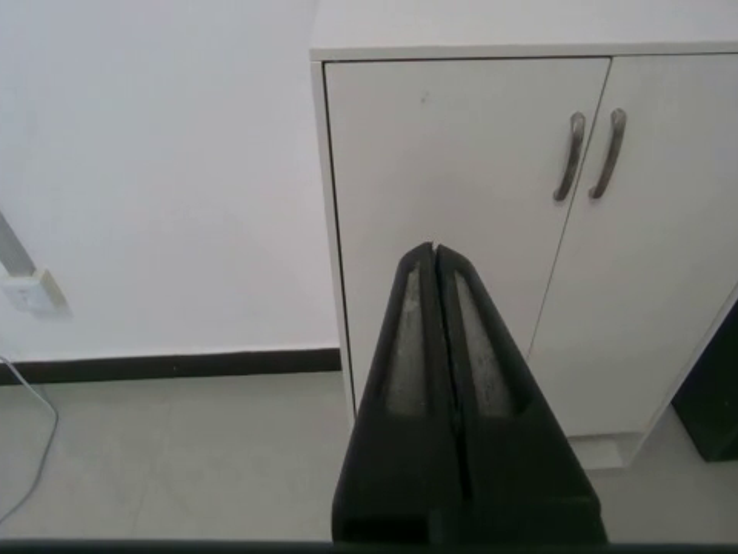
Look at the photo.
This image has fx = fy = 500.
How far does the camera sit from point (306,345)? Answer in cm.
109.2 cm
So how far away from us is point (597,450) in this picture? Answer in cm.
96.8 cm
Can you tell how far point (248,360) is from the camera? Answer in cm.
110.3 cm
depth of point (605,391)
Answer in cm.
77.1 cm
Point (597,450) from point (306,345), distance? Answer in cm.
62.6 cm
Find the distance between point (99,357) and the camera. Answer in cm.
109.0 cm
